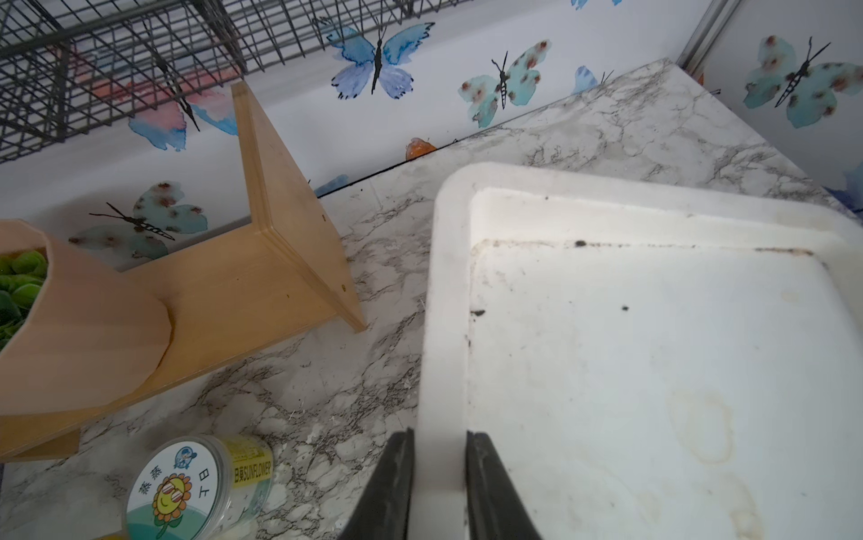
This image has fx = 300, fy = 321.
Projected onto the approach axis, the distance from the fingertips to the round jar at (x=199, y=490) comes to 8.3 centimetres.
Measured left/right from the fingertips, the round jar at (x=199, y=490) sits 19.3 centimetres to the left.
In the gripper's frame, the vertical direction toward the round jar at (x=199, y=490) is down.
